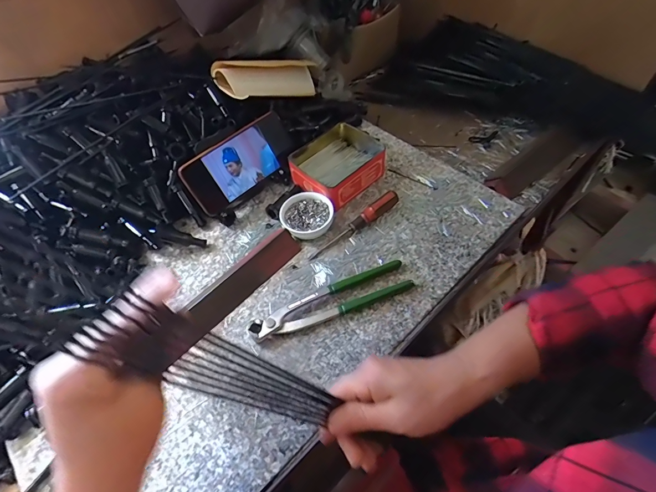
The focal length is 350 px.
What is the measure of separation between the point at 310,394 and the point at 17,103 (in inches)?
22.55

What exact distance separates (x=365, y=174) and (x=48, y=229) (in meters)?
0.434

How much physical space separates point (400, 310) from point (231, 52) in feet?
1.603

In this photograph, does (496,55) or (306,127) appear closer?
(306,127)

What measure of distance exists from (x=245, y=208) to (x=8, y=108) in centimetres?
36.8

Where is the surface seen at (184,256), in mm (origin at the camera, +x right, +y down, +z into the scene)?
(-200, 14, 481)

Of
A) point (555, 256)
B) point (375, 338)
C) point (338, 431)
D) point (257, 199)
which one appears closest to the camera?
point (338, 431)

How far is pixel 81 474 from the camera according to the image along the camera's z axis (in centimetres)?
18.1

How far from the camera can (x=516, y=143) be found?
0.605 meters

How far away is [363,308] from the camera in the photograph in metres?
0.414

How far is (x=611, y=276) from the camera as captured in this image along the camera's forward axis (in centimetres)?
30.2

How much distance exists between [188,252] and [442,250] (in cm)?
34.8

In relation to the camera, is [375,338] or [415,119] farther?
[415,119]

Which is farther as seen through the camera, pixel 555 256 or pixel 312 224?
pixel 555 256

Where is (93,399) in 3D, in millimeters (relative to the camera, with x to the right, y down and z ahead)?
(-126, 83, 186)

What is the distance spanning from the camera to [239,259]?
1.550 ft

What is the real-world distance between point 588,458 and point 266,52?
711mm

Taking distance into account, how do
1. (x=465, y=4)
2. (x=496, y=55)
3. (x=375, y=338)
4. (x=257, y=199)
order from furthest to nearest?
(x=465, y=4)
(x=496, y=55)
(x=257, y=199)
(x=375, y=338)

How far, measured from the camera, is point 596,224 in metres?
1.353

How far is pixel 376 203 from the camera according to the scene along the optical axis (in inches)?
18.91

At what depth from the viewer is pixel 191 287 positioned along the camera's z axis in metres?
0.449

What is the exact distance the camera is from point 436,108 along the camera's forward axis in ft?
2.212

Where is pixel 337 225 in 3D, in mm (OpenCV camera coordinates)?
(13, -29, 492)
